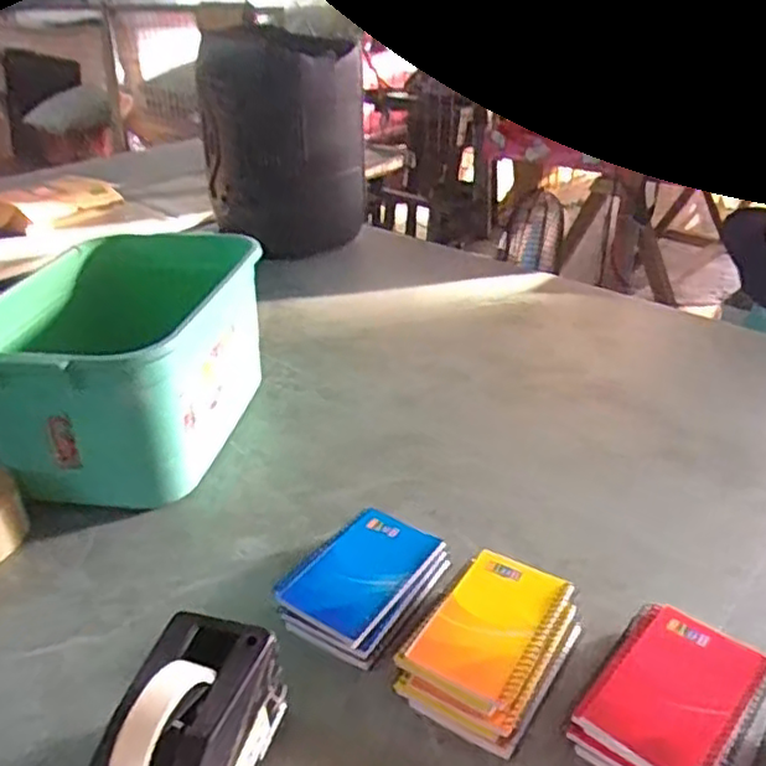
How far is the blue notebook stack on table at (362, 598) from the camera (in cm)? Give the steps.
Endpoints: (406, 523), (310, 642)
Actual span ≈ 12.9 cm
Apparent span = √((406 - 310)² + (642 - 523)²) = 153 px
Focal length ≈ 720 px
Depth = focal length × actual span / apparent span = 720 × 12.9 / 153 = 60.7 cm
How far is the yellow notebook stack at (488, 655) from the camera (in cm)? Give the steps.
Endpoints: (531, 565), (440, 725)
Actual span ≈ 14.2 cm
Apparent span = √((531 - 440)² + (725 - 565)²) = 184 px
Depth = focal length × actual span / apparent span = 720 × 14.2 / 184 = 55.6 cm
